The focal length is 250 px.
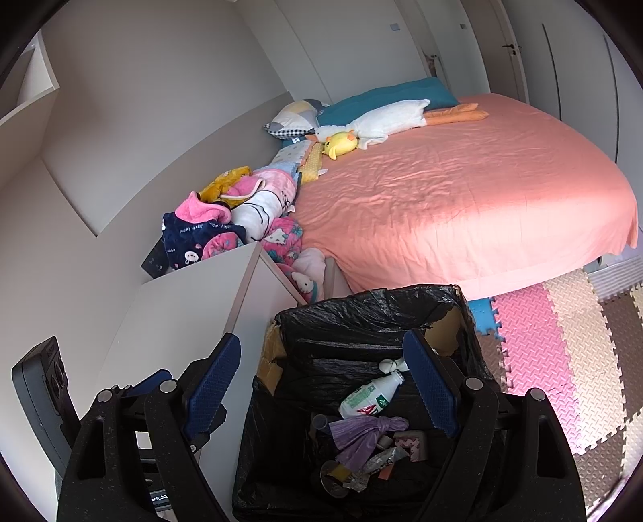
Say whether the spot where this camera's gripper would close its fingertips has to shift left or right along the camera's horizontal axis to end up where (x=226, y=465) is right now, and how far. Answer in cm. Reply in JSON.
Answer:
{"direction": "left", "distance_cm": 13.2}

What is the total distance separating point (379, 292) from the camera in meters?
0.37

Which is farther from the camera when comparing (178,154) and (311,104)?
(311,104)

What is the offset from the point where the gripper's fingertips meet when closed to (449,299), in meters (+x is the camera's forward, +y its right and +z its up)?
(0.167, 0.169, -0.002)

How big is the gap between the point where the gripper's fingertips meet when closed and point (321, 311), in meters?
0.28

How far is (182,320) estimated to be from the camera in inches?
15.20

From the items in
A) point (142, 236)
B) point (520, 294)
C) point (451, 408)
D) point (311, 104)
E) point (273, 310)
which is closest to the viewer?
point (451, 408)

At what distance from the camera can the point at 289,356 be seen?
1.454 feet

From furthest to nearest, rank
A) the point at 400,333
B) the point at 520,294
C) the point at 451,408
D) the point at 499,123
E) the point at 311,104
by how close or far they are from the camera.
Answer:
the point at 311,104, the point at 499,123, the point at 520,294, the point at 400,333, the point at 451,408

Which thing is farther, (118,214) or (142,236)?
(142,236)

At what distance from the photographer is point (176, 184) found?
81.3 cm

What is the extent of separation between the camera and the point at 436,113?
1.17 meters

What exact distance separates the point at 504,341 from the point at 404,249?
56.9cm

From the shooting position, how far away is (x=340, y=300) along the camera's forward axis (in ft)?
1.29

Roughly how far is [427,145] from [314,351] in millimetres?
1086

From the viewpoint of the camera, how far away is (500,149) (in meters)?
0.77

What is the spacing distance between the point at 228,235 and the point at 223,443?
1.661 ft

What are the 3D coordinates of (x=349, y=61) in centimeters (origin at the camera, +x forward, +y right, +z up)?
(194.2, 29.5, 225.9)

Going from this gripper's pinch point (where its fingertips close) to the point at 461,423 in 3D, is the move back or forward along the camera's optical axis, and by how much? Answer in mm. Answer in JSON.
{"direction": "back", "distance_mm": 71}

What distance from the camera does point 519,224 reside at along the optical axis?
60.7cm

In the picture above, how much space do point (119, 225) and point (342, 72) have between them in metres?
2.65

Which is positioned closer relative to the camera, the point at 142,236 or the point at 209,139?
the point at 142,236

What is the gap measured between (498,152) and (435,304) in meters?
0.92

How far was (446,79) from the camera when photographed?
2455 millimetres

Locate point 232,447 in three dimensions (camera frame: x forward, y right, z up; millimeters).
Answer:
(266, -125, -249)

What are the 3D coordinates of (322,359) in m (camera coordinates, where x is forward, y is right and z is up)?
(0.488, 0.001, -0.184)

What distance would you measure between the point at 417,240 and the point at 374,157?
635 millimetres
